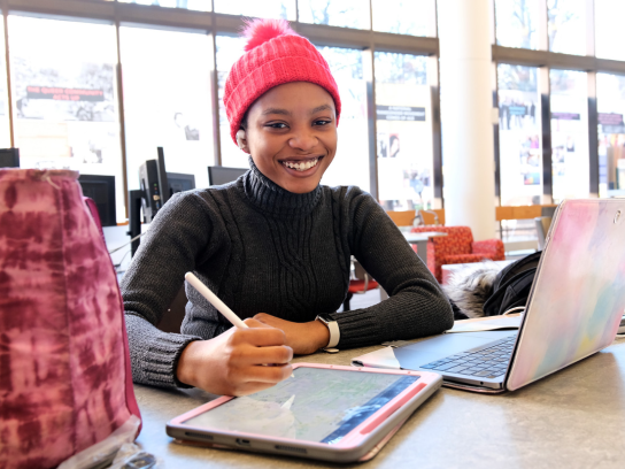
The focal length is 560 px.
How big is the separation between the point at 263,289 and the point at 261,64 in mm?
468

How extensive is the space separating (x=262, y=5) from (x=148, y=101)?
2023 millimetres

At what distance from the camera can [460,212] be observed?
691 centimetres

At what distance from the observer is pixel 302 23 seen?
24.3 feet

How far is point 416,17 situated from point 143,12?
3987 millimetres

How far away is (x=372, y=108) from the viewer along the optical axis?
7.91m

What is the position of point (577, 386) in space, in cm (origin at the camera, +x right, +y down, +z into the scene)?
(33, 19, 70)

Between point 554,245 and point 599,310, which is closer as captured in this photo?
point 554,245

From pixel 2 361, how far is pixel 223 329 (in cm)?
75

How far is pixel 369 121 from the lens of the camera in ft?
26.1

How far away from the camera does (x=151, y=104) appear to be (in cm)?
666

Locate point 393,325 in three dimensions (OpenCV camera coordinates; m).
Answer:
(0.15, 0.17, 1.05)

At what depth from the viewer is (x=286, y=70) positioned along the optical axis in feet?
3.75

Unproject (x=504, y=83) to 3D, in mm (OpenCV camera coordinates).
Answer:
(3001, -2356, 8742)

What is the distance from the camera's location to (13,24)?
19.4 ft

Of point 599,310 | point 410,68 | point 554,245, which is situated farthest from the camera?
point 410,68

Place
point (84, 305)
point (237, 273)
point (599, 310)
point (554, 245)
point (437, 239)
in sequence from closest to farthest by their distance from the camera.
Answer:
point (84, 305), point (554, 245), point (599, 310), point (237, 273), point (437, 239)

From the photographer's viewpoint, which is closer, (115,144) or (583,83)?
(115,144)

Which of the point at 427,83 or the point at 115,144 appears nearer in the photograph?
the point at 115,144

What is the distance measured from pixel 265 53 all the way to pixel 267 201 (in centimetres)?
31

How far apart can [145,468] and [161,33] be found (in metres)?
6.93

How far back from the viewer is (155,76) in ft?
22.0

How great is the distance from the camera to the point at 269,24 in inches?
51.2
